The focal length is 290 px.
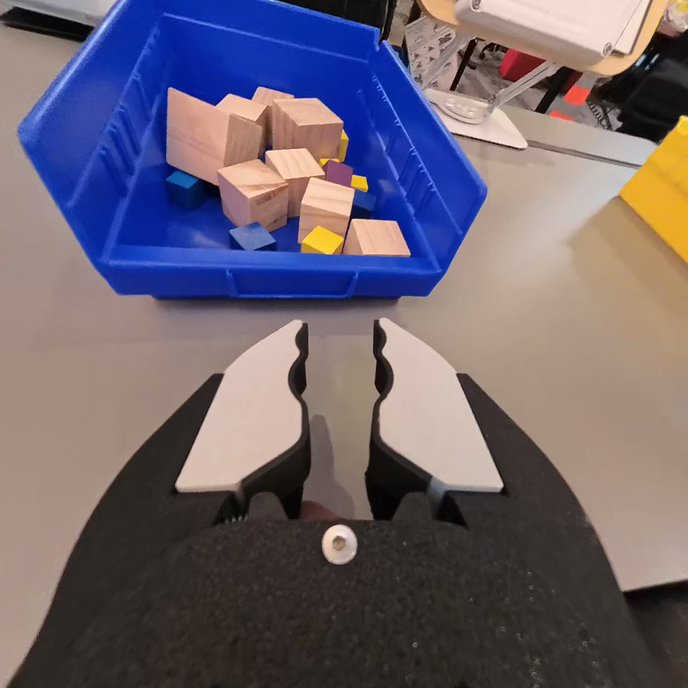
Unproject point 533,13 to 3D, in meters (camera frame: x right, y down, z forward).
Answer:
(0.227, -0.396, 0.345)

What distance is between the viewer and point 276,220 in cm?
24.8

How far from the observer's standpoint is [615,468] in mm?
203

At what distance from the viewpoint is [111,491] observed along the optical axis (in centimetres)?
6.1

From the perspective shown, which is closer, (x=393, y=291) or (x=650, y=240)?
(x=393, y=291)

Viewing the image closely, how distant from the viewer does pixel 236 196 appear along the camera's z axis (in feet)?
0.725

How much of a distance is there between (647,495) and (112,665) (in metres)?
0.293

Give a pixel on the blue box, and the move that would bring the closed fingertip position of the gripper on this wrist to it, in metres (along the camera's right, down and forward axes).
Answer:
(290, 277), offset (-0.032, -0.031, 0.034)

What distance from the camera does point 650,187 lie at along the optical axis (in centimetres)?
42.4

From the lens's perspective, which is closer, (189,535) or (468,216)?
(189,535)

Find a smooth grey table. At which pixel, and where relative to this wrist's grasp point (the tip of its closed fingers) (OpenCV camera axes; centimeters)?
(521,335), offset (15.8, 0.2, 11.1)

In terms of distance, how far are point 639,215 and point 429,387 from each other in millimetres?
592

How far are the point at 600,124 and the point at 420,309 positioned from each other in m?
4.268

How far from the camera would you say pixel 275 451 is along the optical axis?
0.225ft

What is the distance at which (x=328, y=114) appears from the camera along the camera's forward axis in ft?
0.918

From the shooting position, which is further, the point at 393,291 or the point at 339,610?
the point at 393,291

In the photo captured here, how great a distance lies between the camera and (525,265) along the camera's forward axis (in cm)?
31.2

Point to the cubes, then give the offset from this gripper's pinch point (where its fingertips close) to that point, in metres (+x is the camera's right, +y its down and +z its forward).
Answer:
[283,175], offset (-0.048, -0.128, 0.091)

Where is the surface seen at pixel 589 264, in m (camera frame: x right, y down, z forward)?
(0.289, -0.093, 0.340)

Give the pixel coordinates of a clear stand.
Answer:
(465, 108)

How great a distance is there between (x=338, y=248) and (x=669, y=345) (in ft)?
1.134
